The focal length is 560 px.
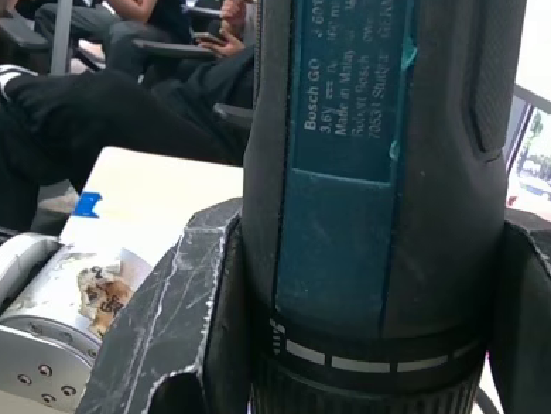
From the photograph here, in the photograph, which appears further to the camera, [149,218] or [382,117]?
[149,218]

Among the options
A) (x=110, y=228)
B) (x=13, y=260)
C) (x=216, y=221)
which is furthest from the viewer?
(x=110, y=228)

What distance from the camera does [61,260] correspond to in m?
0.244

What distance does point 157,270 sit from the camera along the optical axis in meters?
0.072

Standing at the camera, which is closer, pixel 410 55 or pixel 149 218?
pixel 410 55

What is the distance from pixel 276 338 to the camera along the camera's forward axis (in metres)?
0.078

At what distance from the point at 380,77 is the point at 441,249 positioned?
0.023 m

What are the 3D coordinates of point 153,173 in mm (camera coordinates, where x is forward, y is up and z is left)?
(549, 33, 117)

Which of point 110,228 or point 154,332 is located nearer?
point 154,332

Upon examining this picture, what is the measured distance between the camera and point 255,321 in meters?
0.080

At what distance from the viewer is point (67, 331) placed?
0.217 meters

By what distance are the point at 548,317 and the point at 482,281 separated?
13 millimetres

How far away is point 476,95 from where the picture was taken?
0.063 metres

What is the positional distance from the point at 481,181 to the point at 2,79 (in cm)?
110.9

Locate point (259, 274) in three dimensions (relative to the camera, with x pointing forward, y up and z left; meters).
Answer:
(0.076, -0.009, 0.002)

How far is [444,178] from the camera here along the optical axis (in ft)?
0.213

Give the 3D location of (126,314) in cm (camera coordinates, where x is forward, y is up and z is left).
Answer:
(6.7, -1.2, 1.7)

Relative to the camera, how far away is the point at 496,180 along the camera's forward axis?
70mm

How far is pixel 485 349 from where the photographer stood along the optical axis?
84 mm

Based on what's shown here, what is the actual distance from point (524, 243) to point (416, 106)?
0.086 ft

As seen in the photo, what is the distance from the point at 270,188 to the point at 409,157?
1.8cm

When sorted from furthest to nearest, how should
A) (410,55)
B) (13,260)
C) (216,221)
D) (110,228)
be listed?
(110,228) → (13,260) → (216,221) → (410,55)
